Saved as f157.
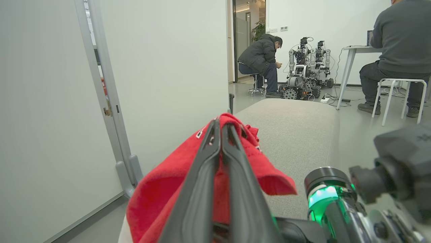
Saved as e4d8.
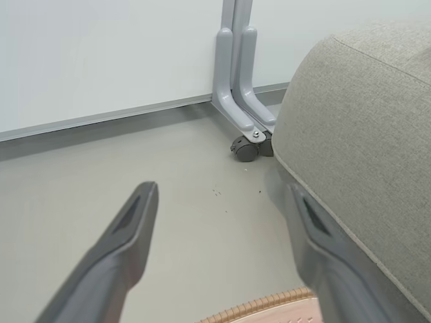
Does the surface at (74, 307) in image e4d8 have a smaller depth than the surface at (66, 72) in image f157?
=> yes
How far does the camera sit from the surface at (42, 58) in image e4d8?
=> 57.0 cm
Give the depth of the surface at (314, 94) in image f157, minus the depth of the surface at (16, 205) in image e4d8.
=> 223.9 cm
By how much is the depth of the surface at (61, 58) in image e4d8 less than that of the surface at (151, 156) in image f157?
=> 34.4 cm
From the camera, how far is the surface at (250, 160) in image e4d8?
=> 73.6 cm
